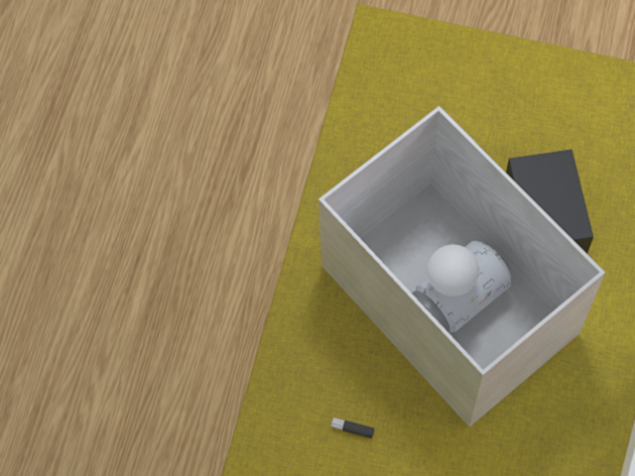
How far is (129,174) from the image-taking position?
10.155 feet

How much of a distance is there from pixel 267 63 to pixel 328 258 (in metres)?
1.262

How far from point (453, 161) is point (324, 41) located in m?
1.290

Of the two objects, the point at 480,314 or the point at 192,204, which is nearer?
the point at 480,314

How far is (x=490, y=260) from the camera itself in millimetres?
1969

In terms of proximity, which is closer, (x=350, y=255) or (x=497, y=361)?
(x=497, y=361)

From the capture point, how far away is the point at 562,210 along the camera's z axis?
6.578ft

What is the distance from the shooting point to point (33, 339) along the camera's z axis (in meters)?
2.956

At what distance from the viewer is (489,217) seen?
1.998 meters

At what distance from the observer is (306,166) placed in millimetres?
3094

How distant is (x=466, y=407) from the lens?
6.271 feet

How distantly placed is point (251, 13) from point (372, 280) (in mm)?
1469

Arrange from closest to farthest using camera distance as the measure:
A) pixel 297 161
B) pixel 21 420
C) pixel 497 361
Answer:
pixel 497 361 < pixel 21 420 < pixel 297 161

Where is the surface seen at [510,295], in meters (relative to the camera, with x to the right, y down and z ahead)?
(0.262, 0.077, 2.033)

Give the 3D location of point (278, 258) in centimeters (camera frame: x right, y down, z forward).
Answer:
(-7.9, 4.1, 301.4)

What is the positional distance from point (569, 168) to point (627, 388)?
0.305m

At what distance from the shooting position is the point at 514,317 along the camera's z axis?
202.0 cm
